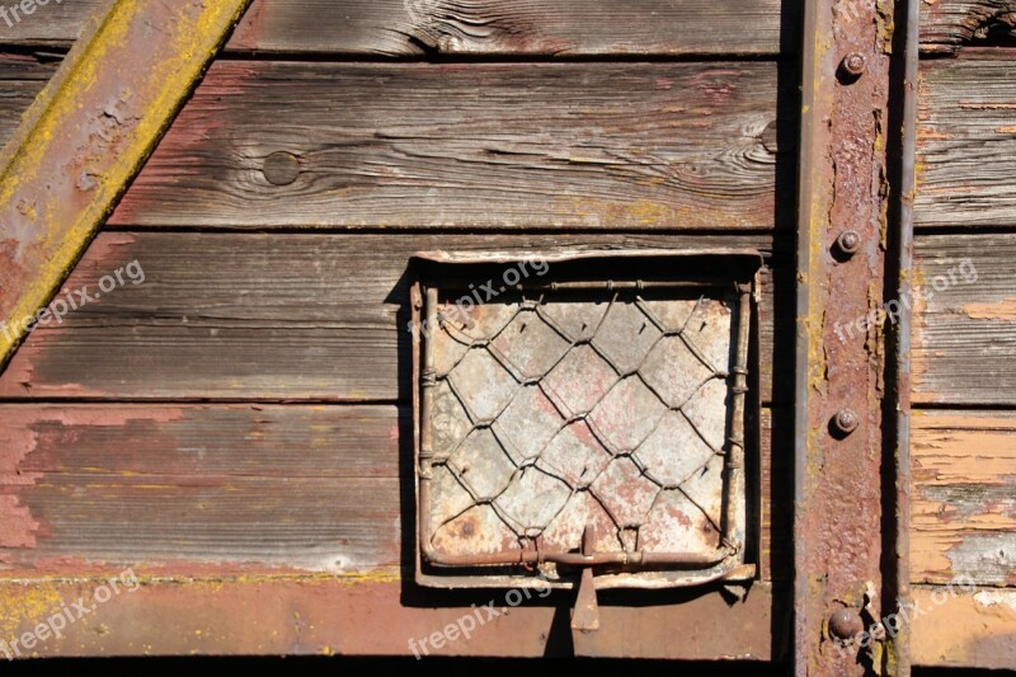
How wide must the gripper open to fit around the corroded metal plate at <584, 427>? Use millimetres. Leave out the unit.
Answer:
263
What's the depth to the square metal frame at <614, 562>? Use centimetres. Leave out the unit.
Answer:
92
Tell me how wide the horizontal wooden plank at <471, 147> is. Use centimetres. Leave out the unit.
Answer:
13
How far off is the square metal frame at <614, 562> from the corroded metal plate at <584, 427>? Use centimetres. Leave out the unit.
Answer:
11
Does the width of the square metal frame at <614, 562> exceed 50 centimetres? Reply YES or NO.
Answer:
NO.
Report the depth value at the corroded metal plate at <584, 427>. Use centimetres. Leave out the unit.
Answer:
94
